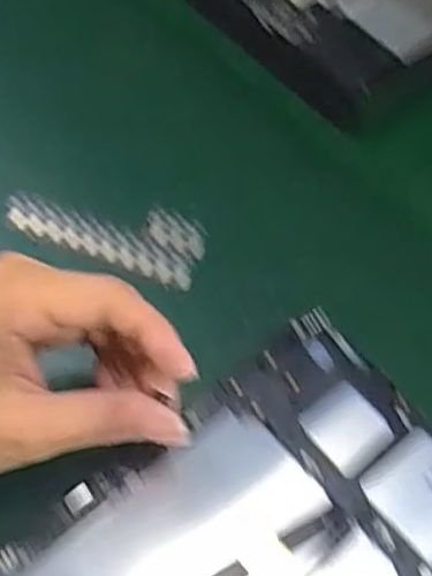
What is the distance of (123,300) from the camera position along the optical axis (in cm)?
23.2

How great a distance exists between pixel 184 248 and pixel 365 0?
0.215 m

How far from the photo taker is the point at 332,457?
300 mm

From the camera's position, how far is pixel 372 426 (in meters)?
0.312

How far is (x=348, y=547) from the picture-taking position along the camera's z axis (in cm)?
28.2

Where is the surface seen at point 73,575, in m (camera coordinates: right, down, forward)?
(-0.057, 0.115, 0.267)

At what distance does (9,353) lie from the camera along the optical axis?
235 mm

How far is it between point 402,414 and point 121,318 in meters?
0.149

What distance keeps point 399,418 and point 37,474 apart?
16.2cm

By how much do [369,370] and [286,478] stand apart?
6.8 cm

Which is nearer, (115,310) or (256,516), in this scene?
(115,310)

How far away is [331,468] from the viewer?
0.297m

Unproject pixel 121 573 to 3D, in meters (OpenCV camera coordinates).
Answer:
(-0.038, 0.115, 0.269)

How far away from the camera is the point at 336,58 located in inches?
16.37

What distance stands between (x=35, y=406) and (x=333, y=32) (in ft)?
0.985

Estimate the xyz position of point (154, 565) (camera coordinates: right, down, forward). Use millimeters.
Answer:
(-25, 112, 272)

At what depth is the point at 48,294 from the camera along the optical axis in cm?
23.0

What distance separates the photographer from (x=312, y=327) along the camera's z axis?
33.1cm

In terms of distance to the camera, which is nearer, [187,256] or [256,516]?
[256,516]

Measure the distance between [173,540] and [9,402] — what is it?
0.093 meters

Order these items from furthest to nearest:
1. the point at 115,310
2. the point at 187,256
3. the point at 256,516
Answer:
the point at 187,256 > the point at 256,516 > the point at 115,310

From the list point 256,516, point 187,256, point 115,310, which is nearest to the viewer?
point 115,310
